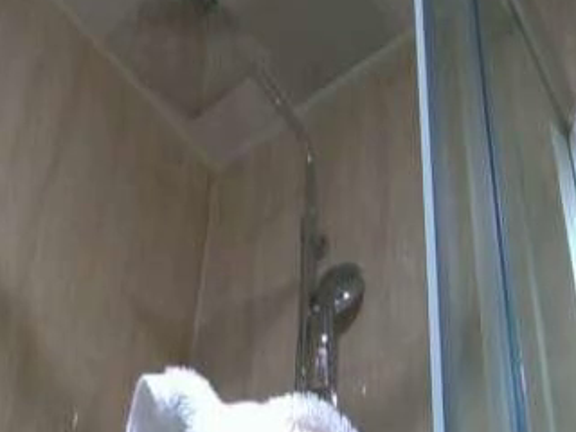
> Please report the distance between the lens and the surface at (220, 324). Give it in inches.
roughly 54.3 inches
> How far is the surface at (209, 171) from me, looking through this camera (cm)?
roughly 165.9 centimeters
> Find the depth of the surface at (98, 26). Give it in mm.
roughly 1383 millimeters
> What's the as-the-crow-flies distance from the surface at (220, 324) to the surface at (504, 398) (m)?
roughly 0.956 meters
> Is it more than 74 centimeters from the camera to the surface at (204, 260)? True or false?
true
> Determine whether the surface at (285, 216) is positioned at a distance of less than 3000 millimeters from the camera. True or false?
true
